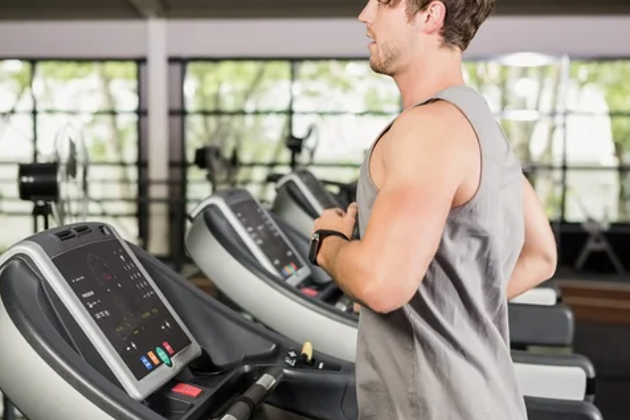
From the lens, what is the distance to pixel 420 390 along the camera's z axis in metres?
1.16

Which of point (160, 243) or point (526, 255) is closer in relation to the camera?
point (526, 255)

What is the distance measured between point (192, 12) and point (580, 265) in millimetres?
4590

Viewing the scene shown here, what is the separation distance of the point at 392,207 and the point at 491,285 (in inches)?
8.4

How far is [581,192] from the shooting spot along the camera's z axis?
973 cm

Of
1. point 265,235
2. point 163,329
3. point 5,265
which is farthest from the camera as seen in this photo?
point 265,235

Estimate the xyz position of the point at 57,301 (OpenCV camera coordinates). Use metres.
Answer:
(-0.39, 0.14, 1.42)

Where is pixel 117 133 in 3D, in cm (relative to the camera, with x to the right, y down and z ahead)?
(-209, -81, 997)

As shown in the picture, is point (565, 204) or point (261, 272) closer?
point (261, 272)

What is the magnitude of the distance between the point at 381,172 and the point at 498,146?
149 mm

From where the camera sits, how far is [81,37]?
971 centimetres

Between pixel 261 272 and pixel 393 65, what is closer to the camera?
pixel 393 65

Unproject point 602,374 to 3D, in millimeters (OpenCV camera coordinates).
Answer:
(1469, 837, 4861)

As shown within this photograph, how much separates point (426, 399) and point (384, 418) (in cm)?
7

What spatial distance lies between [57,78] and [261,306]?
842 cm

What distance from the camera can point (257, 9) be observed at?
31.5ft

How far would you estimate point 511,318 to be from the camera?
296cm

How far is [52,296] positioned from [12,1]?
30.3ft

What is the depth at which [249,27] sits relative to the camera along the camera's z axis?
31.4 ft

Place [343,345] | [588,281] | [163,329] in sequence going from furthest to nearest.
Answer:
1. [588,281]
2. [343,345]
3. [163,329]

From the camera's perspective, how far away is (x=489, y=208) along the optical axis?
1155mm

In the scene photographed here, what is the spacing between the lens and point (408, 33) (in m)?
1.19

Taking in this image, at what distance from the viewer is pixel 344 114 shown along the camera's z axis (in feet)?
31.9
